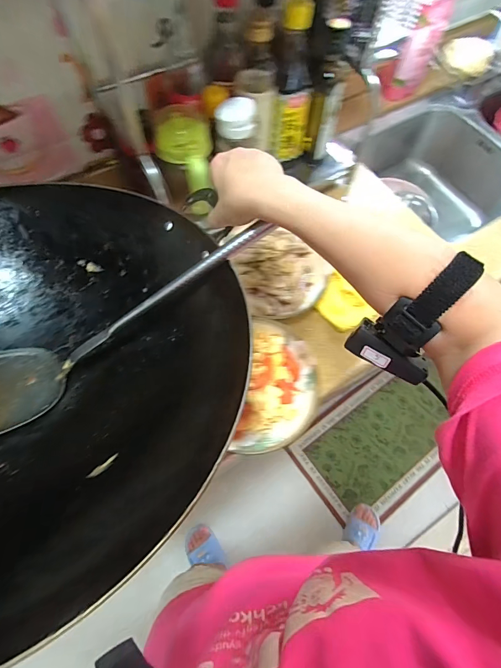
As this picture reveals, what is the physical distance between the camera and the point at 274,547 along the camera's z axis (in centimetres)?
113.4

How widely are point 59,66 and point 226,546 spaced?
4.185 feet

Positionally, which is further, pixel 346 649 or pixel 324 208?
pixel 324 208

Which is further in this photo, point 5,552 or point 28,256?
point 28,256

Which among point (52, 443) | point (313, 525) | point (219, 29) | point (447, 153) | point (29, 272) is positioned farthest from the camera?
point (313, 525)

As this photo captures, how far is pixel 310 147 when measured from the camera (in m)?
0.659

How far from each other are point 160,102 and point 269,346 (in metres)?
0.436

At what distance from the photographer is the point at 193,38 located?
501 millimetres

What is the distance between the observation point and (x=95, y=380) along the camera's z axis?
390 millimetres

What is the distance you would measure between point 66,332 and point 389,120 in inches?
37.45

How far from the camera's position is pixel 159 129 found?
0.483m

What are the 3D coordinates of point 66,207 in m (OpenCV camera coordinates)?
(-0.236, -0.162, 0.434)

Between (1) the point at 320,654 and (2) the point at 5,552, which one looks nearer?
(1) the point at 320,654

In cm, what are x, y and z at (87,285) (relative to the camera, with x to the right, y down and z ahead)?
(-21.1, -6.3, 43.9)

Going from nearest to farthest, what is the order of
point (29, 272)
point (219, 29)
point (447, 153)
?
1. point (29, 272)
2. point (219, 29)
3. point (447, 153)

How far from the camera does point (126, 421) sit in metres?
0.347

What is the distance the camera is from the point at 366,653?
17.0cm

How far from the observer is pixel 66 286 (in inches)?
17.21

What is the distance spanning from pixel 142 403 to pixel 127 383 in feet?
0.123

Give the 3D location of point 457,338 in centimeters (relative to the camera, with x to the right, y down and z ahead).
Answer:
(13.9, 0.3, 22.8)

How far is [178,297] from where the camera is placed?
1.282ft

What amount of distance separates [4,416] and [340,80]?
2.196 feet

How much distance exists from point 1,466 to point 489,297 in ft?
1.427
